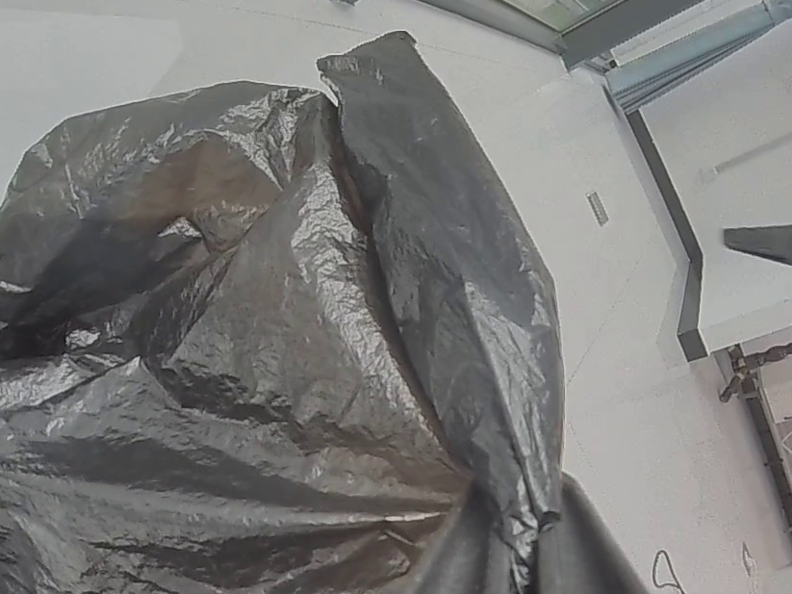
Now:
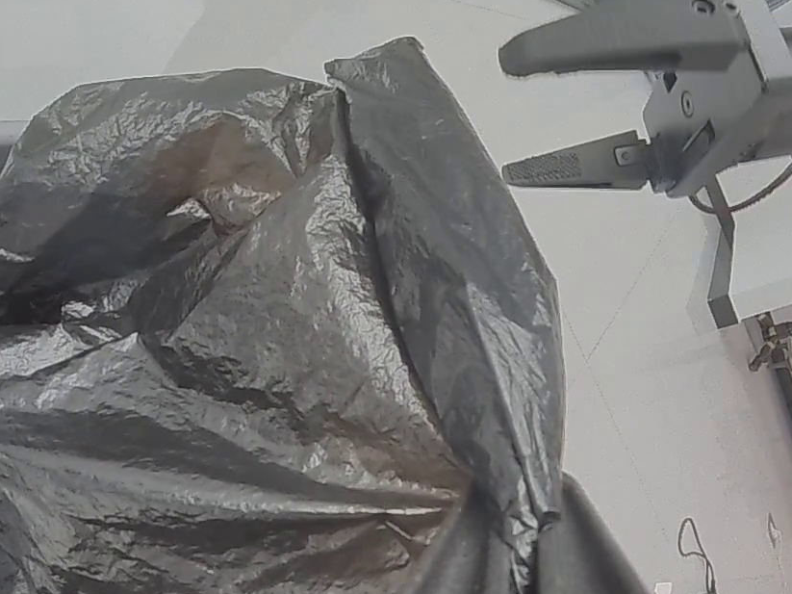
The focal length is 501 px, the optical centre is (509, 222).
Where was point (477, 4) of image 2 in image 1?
[452, 49]
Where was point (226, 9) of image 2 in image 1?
[210, 59]
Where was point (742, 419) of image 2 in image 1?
[713, 450]
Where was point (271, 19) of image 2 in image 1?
[254, 70]
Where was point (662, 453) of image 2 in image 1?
[634, 488]
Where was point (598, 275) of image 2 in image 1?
[569, 315]
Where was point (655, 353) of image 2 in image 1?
[626, 389]
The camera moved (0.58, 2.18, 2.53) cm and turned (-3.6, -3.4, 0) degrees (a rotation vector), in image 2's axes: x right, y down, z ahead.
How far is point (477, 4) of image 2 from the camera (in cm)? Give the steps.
Match in image 1: (452, 49)
Lens distortion: too large to triangulate
Depth ~ 113.9 cm
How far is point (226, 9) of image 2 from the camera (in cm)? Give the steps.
Match in image 1: (210, 59)
Lens distortion: too large to triangulate
Depth ~ 52.5 cm
